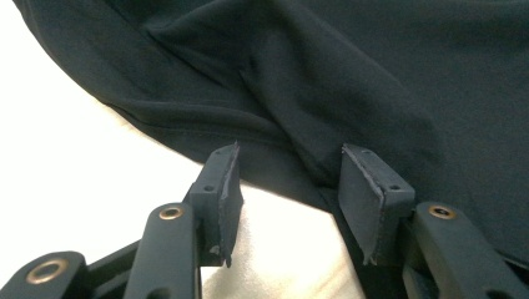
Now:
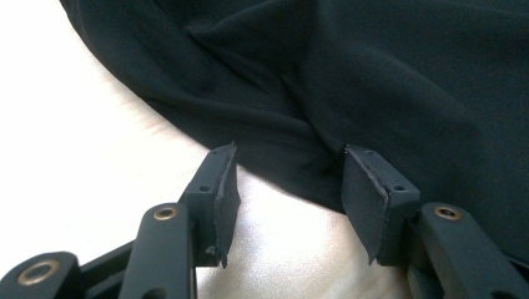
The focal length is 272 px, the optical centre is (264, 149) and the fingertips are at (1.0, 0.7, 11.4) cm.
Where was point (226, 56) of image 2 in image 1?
[185, 54]
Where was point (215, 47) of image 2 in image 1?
[173, 45]
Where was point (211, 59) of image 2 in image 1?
[170, 57]
